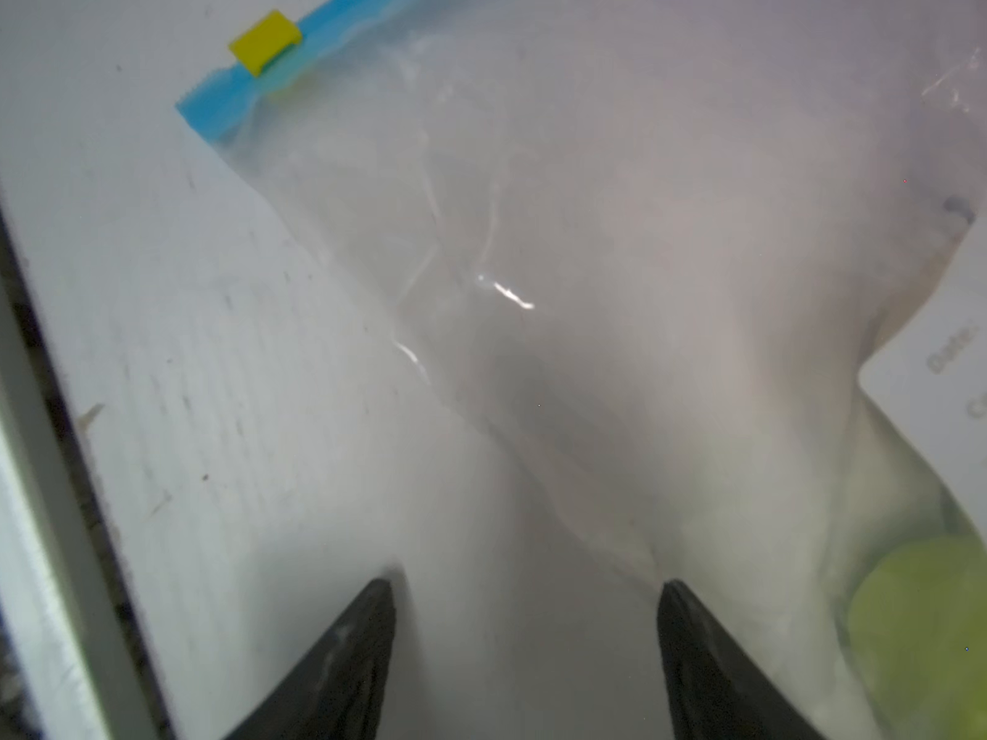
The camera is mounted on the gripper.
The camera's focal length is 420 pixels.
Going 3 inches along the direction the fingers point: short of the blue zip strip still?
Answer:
no
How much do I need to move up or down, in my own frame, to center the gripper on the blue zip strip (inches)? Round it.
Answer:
The vertical component of the blue zip strip's offset from the gripper axis, in the wrist image, is 4 inches up.
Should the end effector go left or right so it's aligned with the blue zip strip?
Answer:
For alignment with the blue zip strip, the direction of travel is left.
